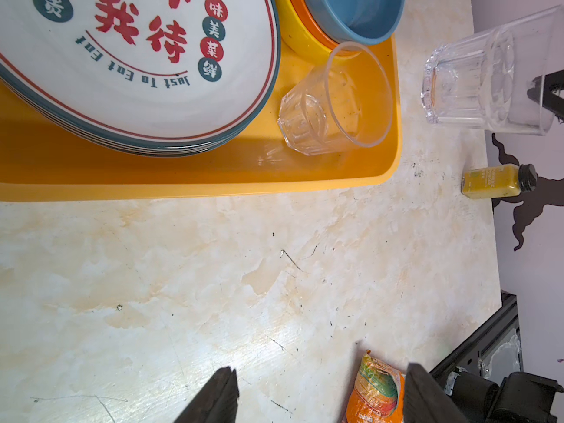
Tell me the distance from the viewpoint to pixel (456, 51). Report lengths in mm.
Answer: I'd say 236 mm.
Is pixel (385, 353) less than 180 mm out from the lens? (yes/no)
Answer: no
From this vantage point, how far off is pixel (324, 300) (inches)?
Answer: Somewhere near 13.1 in.
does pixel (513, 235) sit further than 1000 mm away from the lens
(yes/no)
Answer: no
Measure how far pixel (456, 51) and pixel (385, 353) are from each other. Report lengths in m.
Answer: Approximately 0.344 m.
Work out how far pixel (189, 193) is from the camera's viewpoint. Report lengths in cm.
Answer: 19.1 cm.
